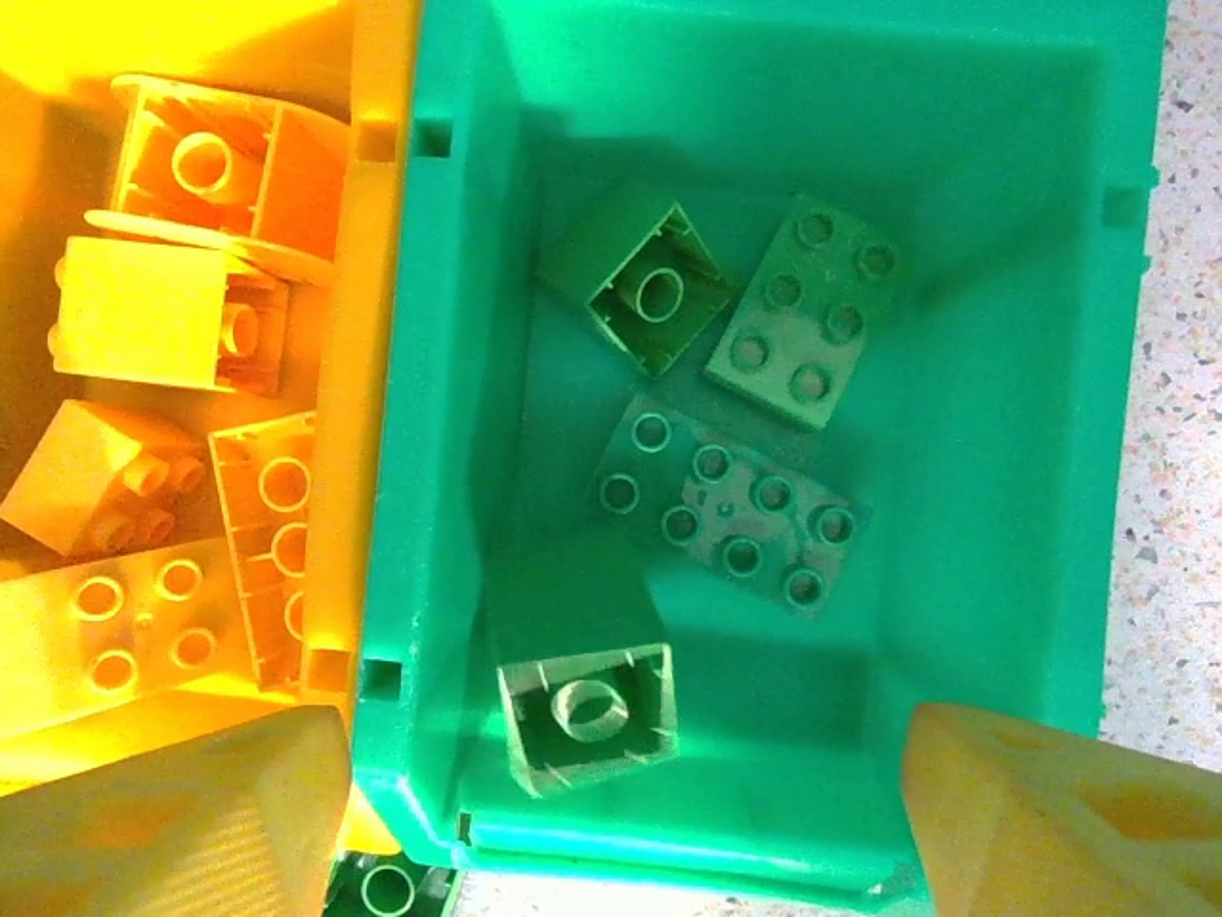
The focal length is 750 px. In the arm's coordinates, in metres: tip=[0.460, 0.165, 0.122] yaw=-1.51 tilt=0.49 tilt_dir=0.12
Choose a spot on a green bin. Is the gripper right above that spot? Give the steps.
Green bin: pixel (1070, 383)
Spot straight below the gripper: (631, 663)
Offset right in the picture: about 0.072 m
Offset up in the picture: about 0.048 m
Picture right, in the arm's axes = (cos(yaw), sin(yaw)) = (cos(-1.51), sin(-1.51)) = (0.061, -0.998)
Picture up, in the arm's axes = (-sin(yaw), cos(yaw)) = (0.998, 0.061)
Move = offset right * picture right + offset up * picture up = 0.072 * (0.061, -0.998) + 0.048 * (0.998, 0.061) = (0.052, -0.069) m
Goal = tip + move = (0.460, 0.165) + (0.052, -0.069) = (0.512, 0.096) m
Length of the move = sqrt(0.052^2 + (-0.069)^2) = 0.086 m
Lined up (within 0.02 m)? 0.086 >= 0.02, so no
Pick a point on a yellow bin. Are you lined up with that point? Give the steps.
Yellow bin: pixel (373, 287)
Spot straight below the gripper: (631, 663)
Offset right in the picture: about -0.041 m
Offset up in the picture: about 0.066 m
Picture right, in the arm's axes = (cos(yaw), sin(yaw)) = (cos(-1.51), sin(-1.51)) = (0.061, -0.998)
Picture up, in the arm's axes = (-sin(yaw), cos(yaw)) = (0.998, 0.061)
Move = offset right * picture right + offset up * picture up = -0.041 * (0.061, -0.998) + 0.066 * (0.998, 0.061) = (0.063, 0.045) m
Goal = tip + move = (0.460, 0.165) + (0.063, 0.045) = (0.523, 0.210) m
Length of the move = sqrt(0.063^2 + 0.045^2) = 0.077 m
Lined up (within 0.02 m)? 0.077 >= 0.02, so no
